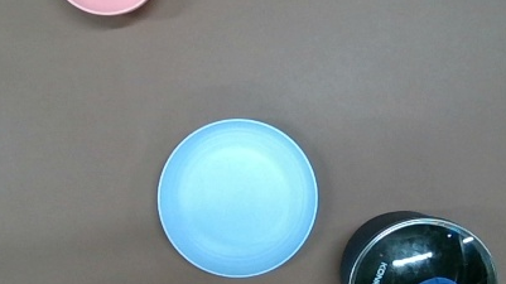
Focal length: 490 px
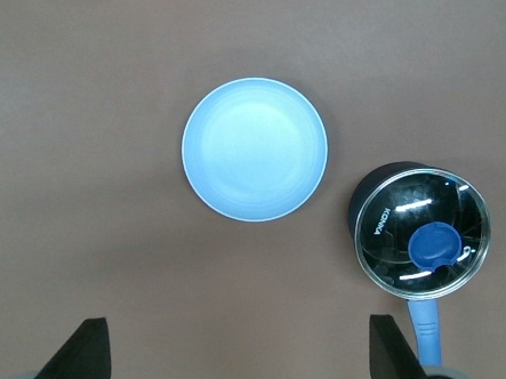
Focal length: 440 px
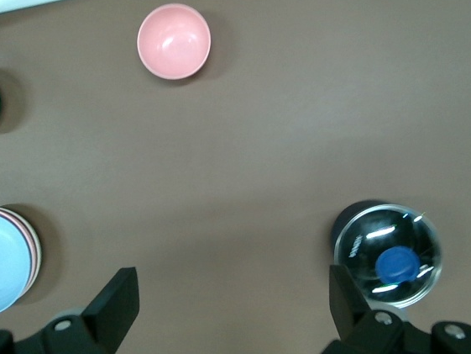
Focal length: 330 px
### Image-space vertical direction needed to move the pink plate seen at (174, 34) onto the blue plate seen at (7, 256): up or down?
down

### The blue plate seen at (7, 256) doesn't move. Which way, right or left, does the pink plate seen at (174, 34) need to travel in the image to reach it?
left

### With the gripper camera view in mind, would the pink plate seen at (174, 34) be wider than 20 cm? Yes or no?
no

